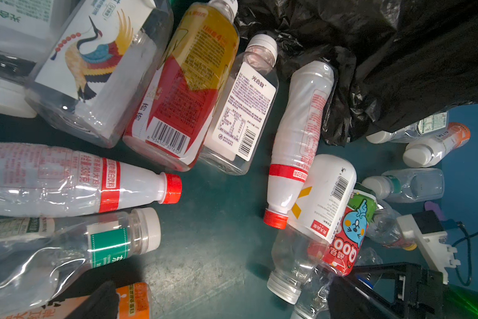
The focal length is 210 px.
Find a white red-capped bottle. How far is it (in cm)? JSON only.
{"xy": [313, 80], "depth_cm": 26.0}
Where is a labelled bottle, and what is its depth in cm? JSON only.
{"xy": [167, 128], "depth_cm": 17.1}
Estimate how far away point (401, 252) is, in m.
0.460
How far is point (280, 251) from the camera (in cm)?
28.3
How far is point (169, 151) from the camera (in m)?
0.172
